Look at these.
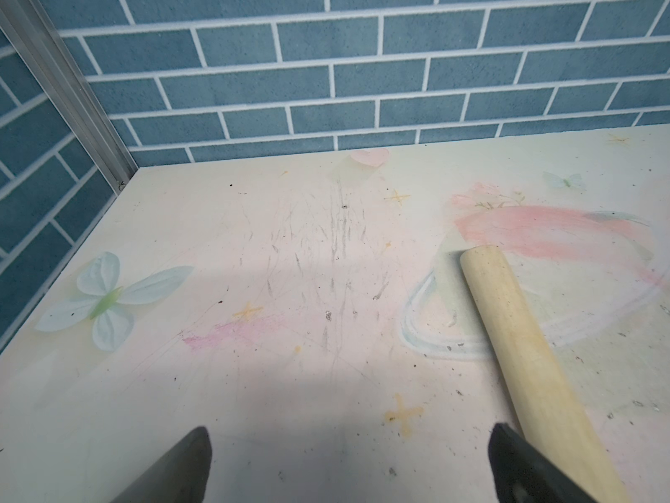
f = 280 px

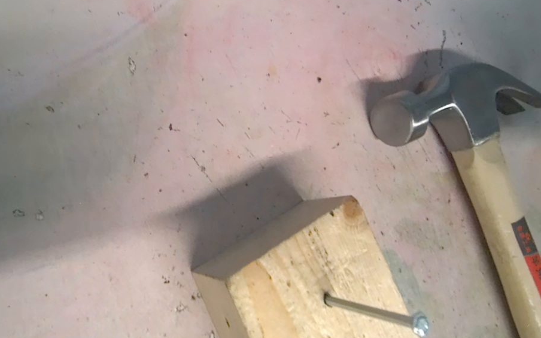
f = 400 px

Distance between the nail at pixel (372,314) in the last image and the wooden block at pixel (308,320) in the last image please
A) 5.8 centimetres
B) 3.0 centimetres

B)

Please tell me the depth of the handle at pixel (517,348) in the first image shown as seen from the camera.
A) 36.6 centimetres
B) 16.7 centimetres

B)

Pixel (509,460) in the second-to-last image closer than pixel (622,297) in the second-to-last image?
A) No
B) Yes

B)

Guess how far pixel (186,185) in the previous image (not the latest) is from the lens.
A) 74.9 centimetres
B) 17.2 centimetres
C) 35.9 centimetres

C)

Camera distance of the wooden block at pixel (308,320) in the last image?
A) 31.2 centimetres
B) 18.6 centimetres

B)

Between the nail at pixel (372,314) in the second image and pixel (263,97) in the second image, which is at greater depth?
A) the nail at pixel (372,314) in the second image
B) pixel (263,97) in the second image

B)

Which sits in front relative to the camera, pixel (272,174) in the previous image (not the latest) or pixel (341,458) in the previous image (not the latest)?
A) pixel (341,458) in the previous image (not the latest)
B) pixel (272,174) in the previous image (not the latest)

A)

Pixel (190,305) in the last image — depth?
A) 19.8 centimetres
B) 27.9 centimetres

A)

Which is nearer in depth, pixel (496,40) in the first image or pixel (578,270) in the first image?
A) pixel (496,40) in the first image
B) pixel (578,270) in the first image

B)

